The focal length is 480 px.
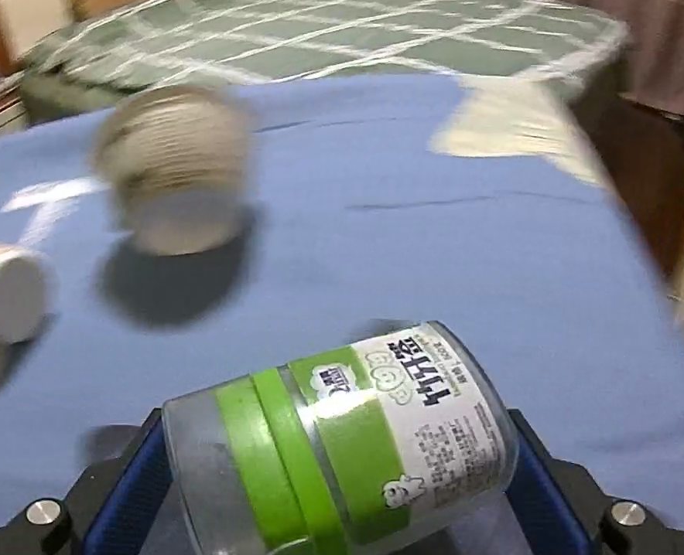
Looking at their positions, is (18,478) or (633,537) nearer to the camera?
(633,537)

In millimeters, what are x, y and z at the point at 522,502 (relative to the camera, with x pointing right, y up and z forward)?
(42, -51, 95)

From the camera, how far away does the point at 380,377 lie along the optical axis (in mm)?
100

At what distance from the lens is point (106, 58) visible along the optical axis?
1.400 metres

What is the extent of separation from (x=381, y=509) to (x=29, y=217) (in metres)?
0.340

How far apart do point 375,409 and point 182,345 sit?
0.135 meters

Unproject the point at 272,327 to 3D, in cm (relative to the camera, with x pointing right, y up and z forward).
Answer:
(-3.1, -2.2, 20.8)

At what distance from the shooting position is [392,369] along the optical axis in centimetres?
10.2

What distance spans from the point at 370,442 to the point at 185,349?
135 mm

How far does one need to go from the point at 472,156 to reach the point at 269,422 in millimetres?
256

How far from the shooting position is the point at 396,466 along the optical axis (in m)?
0.088

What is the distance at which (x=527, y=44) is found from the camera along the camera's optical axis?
112.6cm

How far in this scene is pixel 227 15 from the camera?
5.494 ft

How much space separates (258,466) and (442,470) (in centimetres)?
3.7

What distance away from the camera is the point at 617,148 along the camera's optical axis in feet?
6.483

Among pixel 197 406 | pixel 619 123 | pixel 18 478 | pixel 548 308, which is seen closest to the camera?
pixel 197 406

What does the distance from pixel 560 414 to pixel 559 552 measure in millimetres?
104

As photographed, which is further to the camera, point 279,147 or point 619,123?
point 619,123

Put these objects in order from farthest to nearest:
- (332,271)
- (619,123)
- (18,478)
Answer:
(619,123) → (332,271) → (18,478)

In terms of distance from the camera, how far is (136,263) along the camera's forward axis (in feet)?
0.824

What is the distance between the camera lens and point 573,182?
27.6cm

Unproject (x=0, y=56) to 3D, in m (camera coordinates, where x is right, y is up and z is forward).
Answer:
(-1.569, 1.043, 1.600)

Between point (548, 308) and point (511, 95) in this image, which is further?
point (511, 95)
